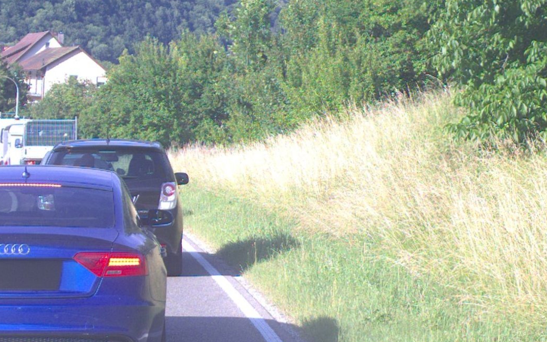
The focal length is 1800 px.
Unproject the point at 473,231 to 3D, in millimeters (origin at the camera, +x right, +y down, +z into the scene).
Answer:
(2110, 634, 19030)

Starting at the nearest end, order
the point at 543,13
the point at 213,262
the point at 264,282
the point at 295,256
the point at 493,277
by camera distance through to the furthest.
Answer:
1. the point at 493,277
2. the point at 264,282
3. the point at 295,256
4. the point at 213,262
5. the point at 543,13

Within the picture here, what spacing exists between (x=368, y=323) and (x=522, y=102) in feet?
49.6

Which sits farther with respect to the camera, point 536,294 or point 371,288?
point 371,288

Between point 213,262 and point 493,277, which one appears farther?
point 213,262

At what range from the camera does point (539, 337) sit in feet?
44.7

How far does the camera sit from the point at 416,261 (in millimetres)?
19048

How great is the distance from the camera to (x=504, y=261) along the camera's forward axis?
16848 millimetres

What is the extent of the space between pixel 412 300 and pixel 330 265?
14.2 feet

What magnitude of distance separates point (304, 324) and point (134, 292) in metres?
5.44

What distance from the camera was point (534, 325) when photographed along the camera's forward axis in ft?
45.0

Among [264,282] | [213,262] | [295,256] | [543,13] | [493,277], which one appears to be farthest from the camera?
[543,13]

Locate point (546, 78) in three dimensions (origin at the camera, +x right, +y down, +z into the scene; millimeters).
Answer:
(4279, -1442, 28317)

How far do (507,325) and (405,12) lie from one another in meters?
46.0

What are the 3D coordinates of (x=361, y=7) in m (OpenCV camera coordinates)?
(2.89, -5.33, 59.18)

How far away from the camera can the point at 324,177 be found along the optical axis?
29.4 m

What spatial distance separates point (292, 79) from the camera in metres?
57.3

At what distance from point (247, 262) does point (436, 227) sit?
269cm

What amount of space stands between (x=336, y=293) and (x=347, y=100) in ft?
112

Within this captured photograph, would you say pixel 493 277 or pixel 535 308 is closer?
pixel 535 308

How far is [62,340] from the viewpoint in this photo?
10.3m

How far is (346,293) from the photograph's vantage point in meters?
16.3

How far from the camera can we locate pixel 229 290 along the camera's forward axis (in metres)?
19.2
